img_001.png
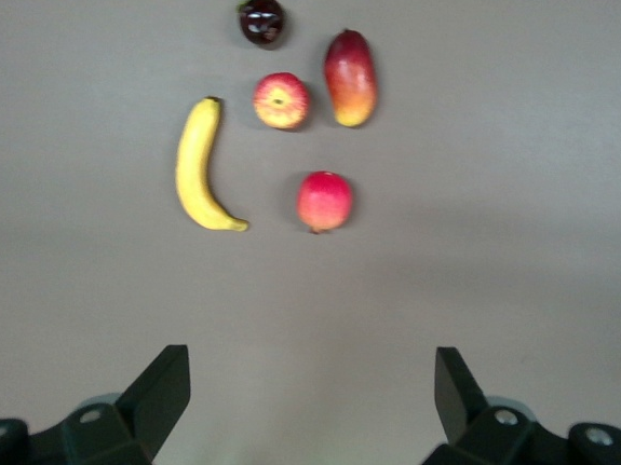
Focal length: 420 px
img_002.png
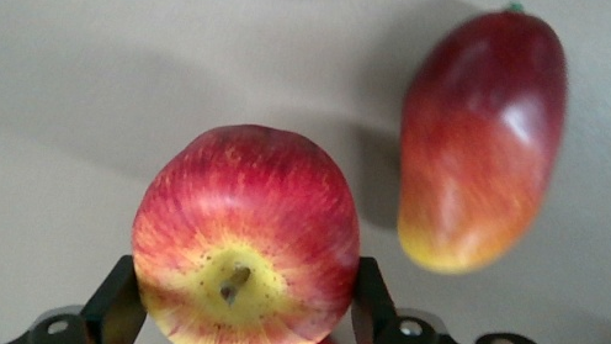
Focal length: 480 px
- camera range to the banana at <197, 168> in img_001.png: 58 cm
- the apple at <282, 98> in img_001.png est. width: 7 cm
